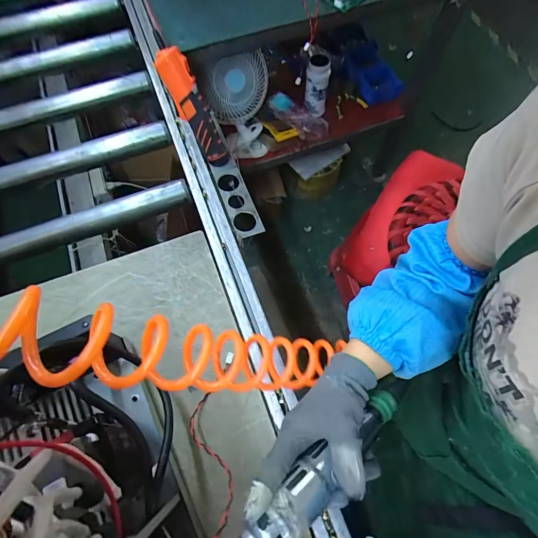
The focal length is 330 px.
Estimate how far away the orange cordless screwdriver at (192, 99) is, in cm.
56.2
